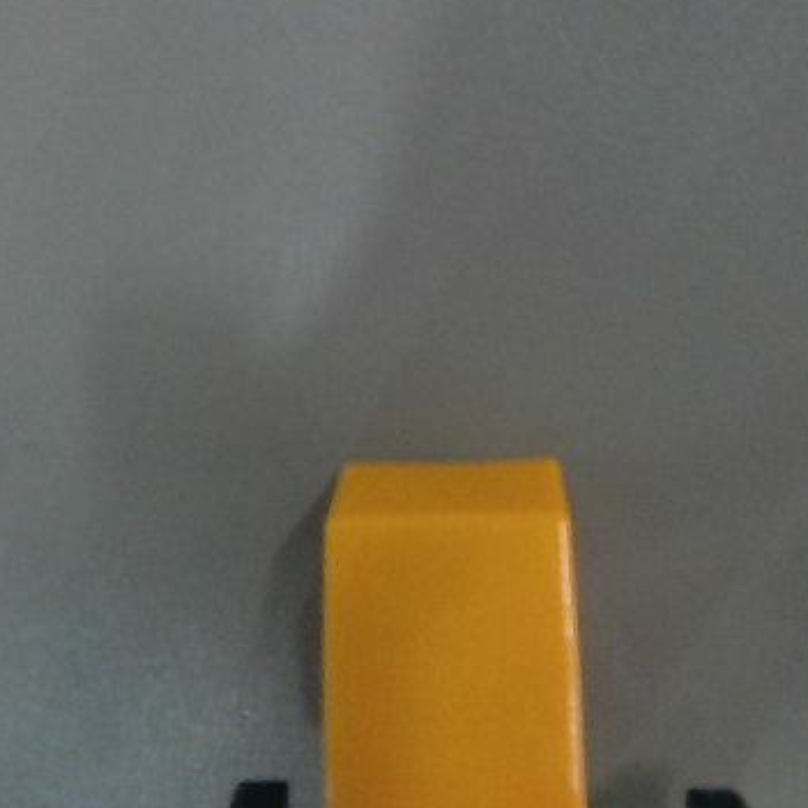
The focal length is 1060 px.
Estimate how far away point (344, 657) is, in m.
0.13
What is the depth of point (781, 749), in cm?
16.3
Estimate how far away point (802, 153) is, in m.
0.14
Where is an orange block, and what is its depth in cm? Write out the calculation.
Pixel: (454, 631)
Edge pixels: (319, 641), (579, 634)
Span in pixels = √((579 − 319)² + (641 − 634)²) = 260 px
Real span ≈ 3.3 cm
Depth = focal length × real span ÷ span in pixels = 1060 × 3.3 ÷ 260 = 13.5 cm
